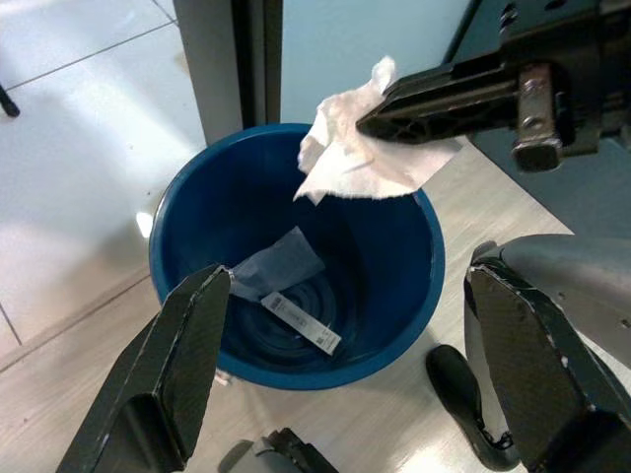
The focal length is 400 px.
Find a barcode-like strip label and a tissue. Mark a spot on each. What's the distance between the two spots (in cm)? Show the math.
Barcode-like strip label: at (301, 323), depth ≈ 59.9 cm
Tissue: at (351, 164), depth ≈ 19.3 cm
Gap in the image plane ≈ 17.0 cm
Depth gap = 59.9 − 19.3 = 40.6 cm
Total distance = √(gap in the image plane² + depth gap²) = √(17.0² + 40.6²) = 44.0 cm
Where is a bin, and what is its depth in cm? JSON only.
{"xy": [186, 231], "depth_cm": 43.5}
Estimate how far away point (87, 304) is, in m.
0.637
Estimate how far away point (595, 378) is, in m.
0.068
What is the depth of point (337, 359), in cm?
55.5
